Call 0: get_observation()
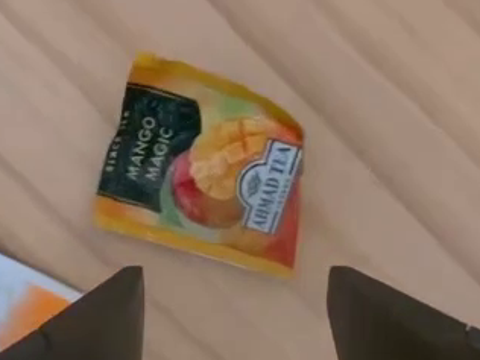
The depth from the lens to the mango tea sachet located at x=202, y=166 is 16.5 cm.
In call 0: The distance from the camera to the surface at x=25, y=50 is 17.4 cm.
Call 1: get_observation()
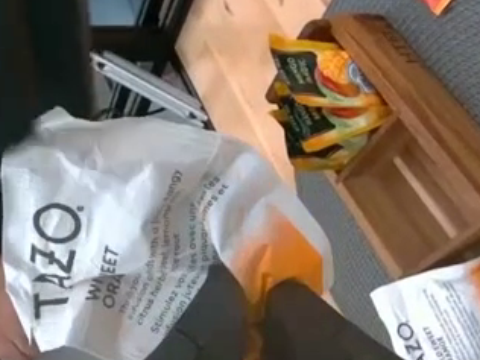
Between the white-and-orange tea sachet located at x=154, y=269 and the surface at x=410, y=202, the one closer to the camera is the white-and-orange tea sachet located at x=154, y=269.
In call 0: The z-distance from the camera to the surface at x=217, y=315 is 18.0 cm.
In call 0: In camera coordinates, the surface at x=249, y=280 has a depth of 18.1 cm.
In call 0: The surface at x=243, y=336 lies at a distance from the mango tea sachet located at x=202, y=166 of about 6.6 cm.
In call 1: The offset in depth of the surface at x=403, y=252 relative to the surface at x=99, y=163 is 22.0 cm.
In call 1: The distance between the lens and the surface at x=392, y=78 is 30.4 cm.
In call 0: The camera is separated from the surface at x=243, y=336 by 18.1 cm.
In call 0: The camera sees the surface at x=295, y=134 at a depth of 16.3 cm.
